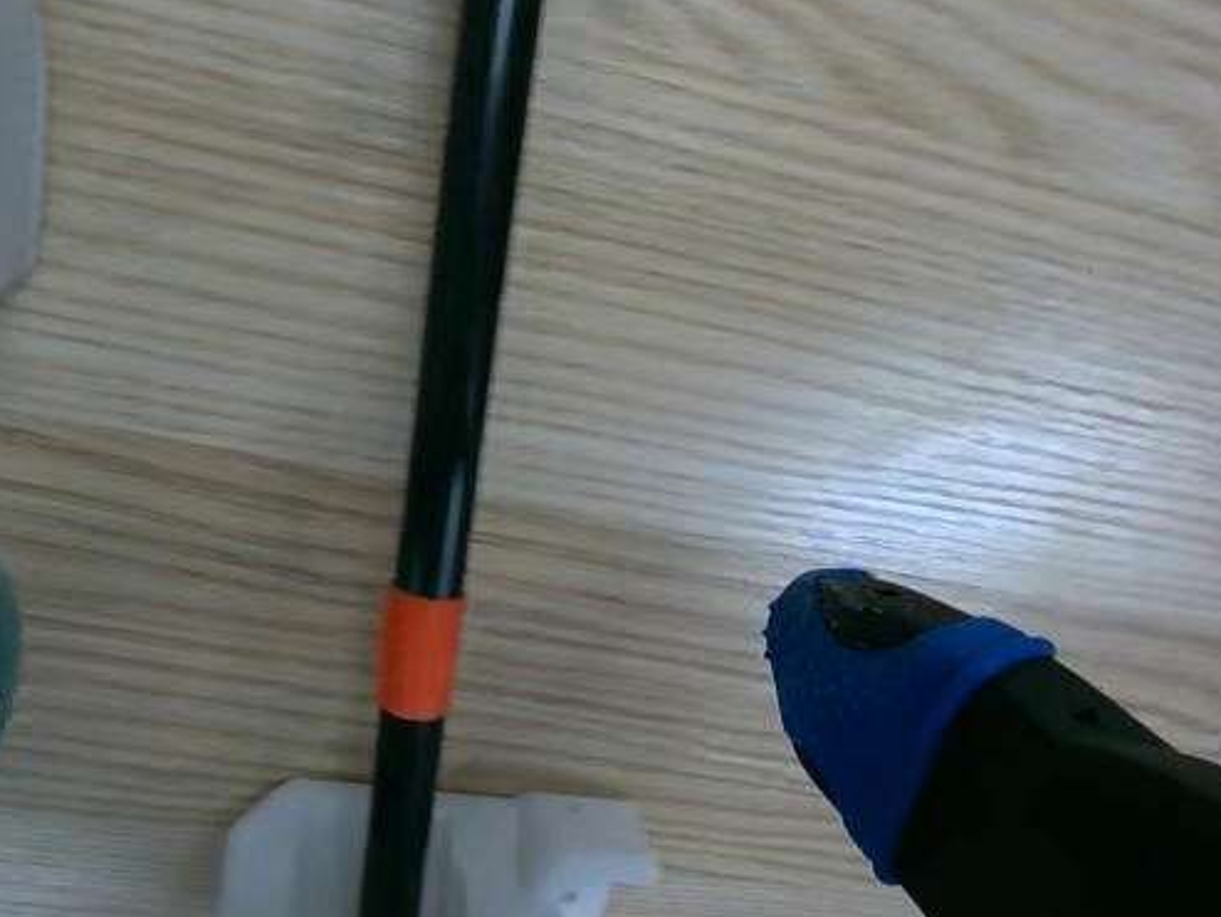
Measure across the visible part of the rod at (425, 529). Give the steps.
Actual span ≈ 1.0 cm
Edges: (403, 527), (467, 535)
Span in the image = √((467 - 403)² + (535 - 527)²) = 64 px
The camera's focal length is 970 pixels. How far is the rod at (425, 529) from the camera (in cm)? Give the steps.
Depth = focal length · actual span / span in the image = 970 · 1.0 / 64 = 15.2 cm
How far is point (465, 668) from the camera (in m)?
0.191
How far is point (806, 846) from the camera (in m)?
0.225
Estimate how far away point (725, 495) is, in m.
0.181
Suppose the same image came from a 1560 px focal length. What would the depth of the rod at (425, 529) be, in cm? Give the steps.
Depth = focal length · actual span / span in the image = 1560 · 1.0 / 64 = 24.4 cm
